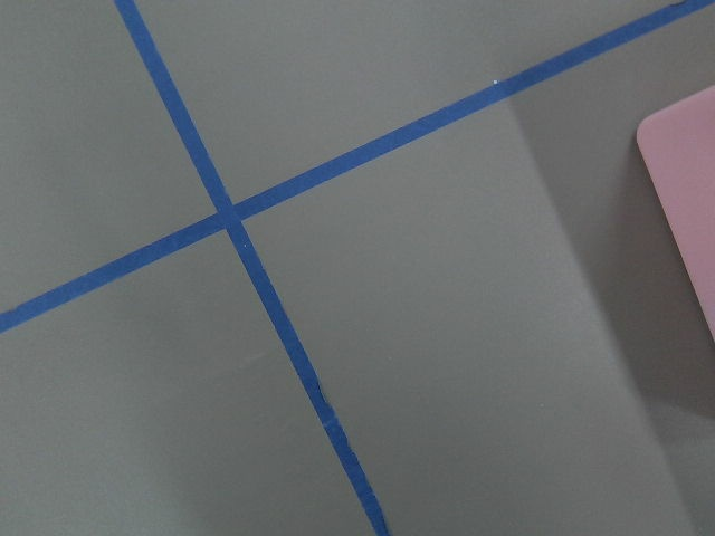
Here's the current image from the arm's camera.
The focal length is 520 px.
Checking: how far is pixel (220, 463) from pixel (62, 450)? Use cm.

Approx. 9.4 cm

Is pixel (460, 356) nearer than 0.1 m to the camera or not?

No

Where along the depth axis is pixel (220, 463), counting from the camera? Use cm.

Approx. 31.7 cm

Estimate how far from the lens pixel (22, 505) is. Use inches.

Approx. 12.2 in

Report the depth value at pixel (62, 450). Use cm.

Approx. 30.8 cm

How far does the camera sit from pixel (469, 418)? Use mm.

Approx. 328 mm

